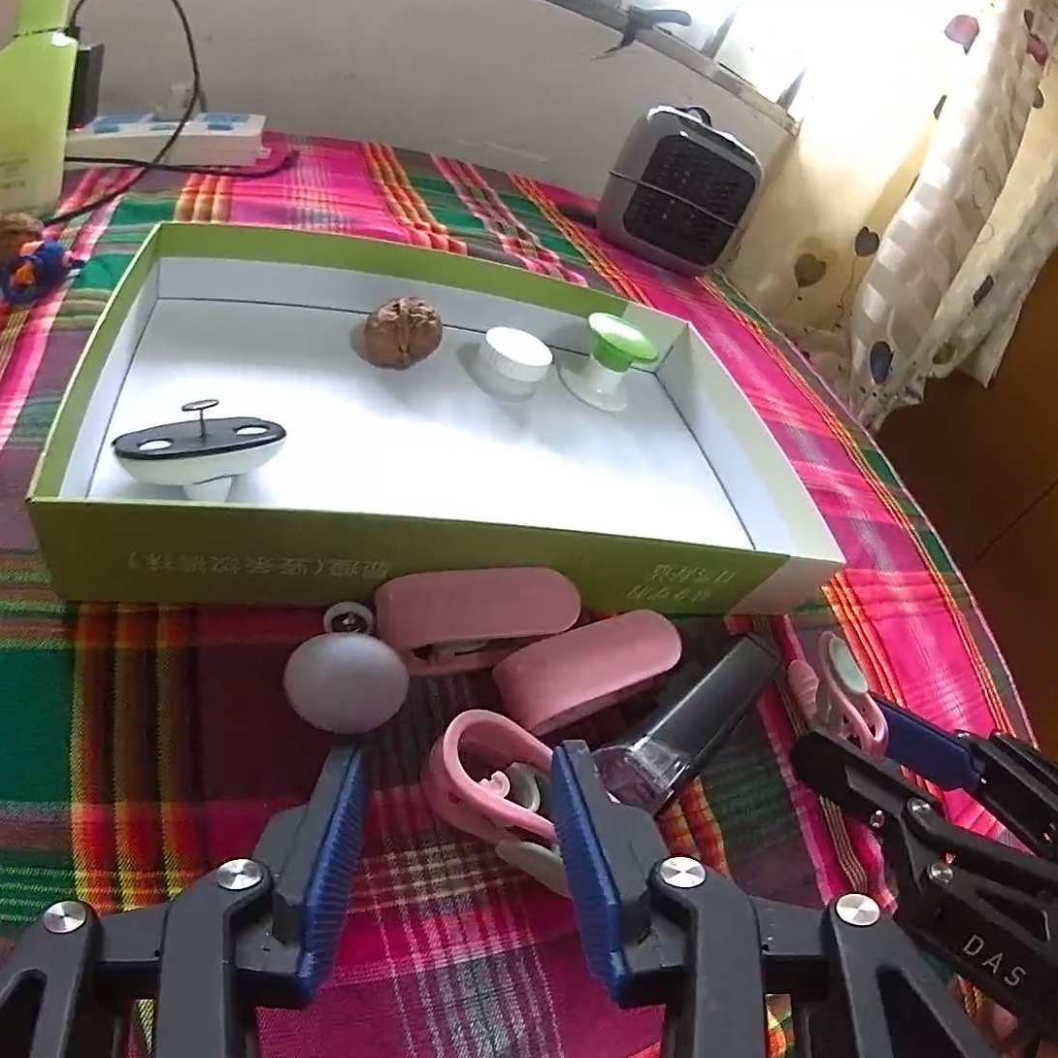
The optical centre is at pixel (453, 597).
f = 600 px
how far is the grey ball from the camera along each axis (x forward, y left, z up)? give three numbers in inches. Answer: [4.6, 0.9, -0.6]
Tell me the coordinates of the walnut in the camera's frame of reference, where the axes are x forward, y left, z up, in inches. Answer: [7.6, 0.8, 3.8]
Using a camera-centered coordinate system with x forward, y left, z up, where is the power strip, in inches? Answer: [10.0, 8.8, 11.8]
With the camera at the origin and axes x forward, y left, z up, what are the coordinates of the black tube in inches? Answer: [5.2, -2.2, -1.1]
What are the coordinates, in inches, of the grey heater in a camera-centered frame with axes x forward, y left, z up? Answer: [14.0, -6.8, 12.6]
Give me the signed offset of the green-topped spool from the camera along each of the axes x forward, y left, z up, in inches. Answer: [8.9, -2.5, 4.0]
